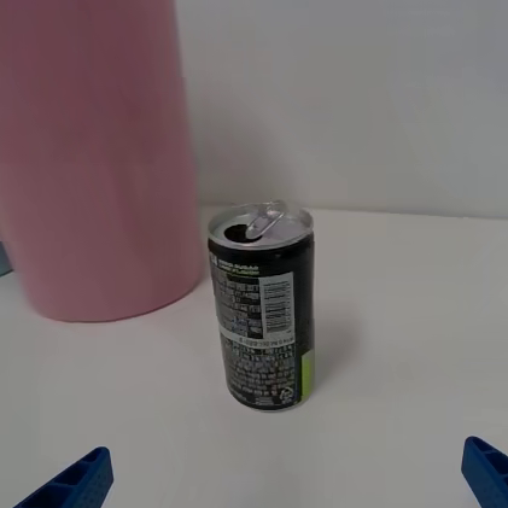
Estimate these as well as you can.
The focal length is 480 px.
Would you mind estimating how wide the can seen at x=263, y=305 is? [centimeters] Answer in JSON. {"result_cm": 4.9}
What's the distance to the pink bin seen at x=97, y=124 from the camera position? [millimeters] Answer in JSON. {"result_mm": 277}
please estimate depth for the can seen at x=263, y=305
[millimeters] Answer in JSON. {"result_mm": 226}
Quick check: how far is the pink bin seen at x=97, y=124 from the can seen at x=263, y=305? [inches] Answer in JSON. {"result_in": 6.2}
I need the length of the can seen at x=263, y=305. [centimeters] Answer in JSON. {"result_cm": 11.1}
